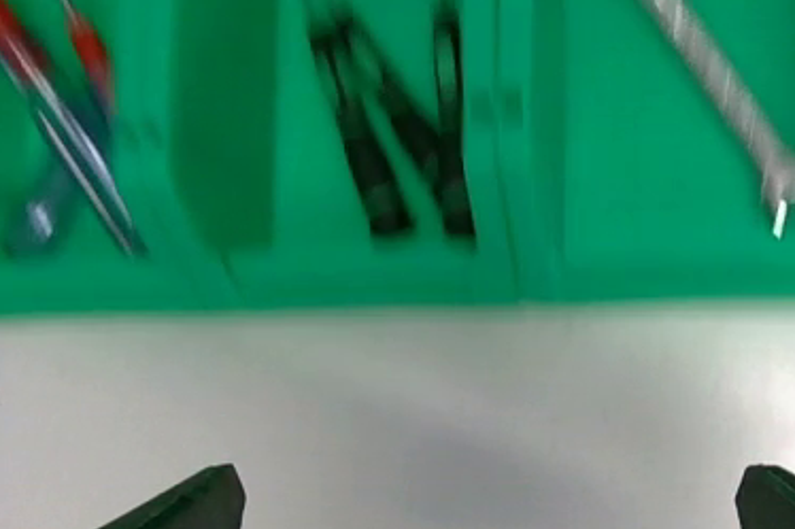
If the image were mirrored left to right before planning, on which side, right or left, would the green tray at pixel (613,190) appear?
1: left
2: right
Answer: 1: left
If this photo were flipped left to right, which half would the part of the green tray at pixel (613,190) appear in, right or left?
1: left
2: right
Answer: 1: left
